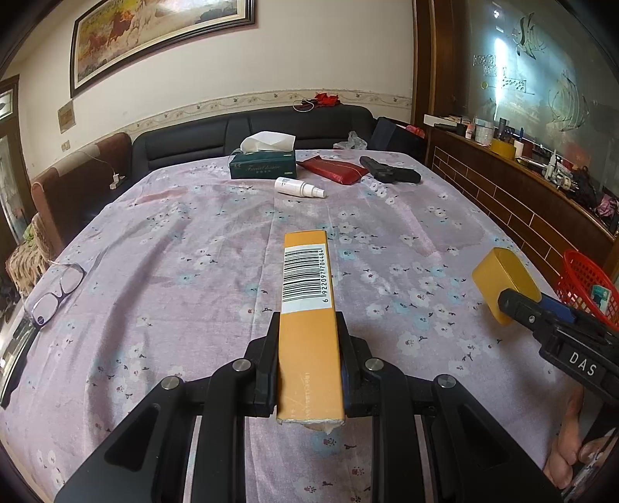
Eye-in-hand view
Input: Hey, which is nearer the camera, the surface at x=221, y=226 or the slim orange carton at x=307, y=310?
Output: The slim orange carton at x=307, y=310.
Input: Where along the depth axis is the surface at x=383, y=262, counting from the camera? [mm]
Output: ~277 millimeters.
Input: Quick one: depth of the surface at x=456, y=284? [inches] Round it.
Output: ~9 inches.
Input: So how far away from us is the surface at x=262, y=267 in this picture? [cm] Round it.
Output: ~27 centimeters.
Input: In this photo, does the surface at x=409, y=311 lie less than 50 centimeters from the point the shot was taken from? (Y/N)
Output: Y.
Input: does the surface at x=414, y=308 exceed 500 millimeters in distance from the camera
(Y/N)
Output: N.
